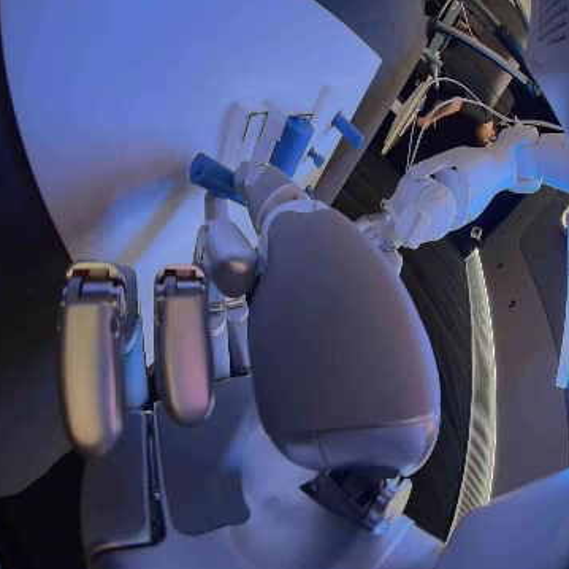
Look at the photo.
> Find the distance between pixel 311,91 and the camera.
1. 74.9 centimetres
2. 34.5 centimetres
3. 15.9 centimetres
3
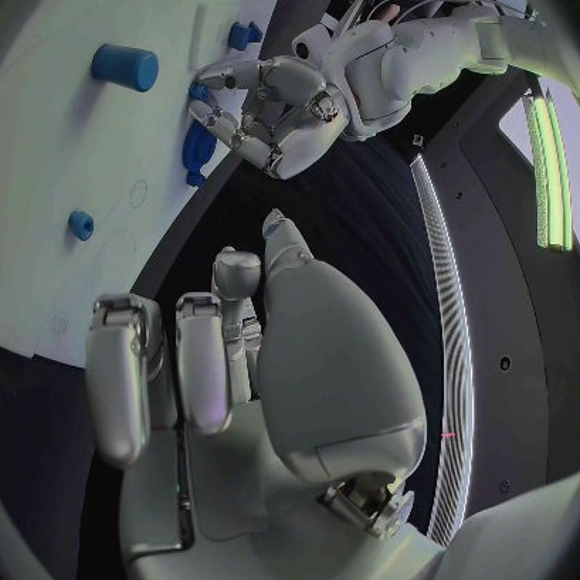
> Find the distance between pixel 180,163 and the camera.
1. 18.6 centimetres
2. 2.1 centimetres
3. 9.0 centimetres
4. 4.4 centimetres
1
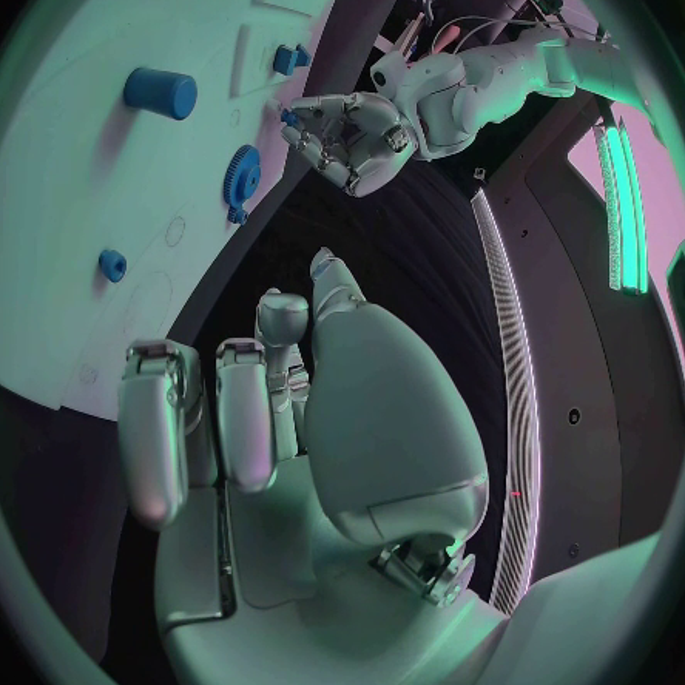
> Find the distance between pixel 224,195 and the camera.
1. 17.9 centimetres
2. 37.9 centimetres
1
